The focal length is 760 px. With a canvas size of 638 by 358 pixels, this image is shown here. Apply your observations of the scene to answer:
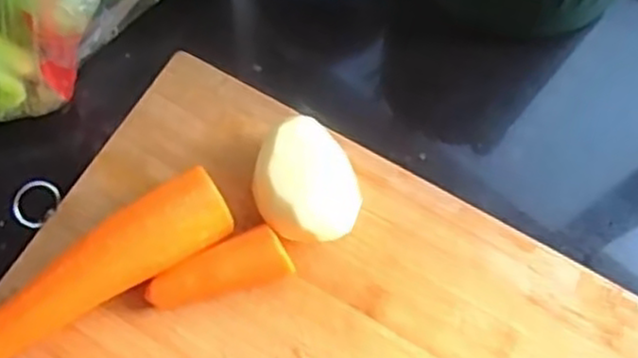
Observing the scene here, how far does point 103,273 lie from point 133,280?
0.056 feet

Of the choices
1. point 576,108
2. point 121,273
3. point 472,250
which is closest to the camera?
point 121,273

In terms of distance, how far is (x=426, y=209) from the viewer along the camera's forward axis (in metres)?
0.465

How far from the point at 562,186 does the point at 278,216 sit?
0.645 ft

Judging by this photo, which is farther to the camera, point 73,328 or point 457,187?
point 457,187

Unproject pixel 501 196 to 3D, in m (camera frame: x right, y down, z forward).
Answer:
(0.118, 0.010, 0.500)

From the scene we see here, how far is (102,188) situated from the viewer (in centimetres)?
45.4

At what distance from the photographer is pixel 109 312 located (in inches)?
16.89

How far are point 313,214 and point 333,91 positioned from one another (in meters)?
0.346

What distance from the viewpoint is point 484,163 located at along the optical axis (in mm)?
507

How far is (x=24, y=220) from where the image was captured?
452 millimetres

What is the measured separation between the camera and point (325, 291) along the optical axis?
44.6 cm

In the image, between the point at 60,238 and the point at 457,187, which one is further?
the point at 457,187

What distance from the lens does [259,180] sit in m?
0.435

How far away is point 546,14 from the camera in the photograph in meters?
0.486

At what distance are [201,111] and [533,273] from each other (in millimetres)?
225

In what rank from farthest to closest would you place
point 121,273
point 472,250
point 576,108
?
1. point 576,108
2. point 472,250
3. point 121,273

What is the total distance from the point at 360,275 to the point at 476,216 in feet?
0.263

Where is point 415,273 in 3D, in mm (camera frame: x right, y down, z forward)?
(56, 55, 453)

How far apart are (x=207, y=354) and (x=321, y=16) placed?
1.280ft

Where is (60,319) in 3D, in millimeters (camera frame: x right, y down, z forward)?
(-142, 77, 411)

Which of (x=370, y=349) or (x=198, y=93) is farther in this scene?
(x=198, y=93)

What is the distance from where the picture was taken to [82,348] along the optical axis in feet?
1.396
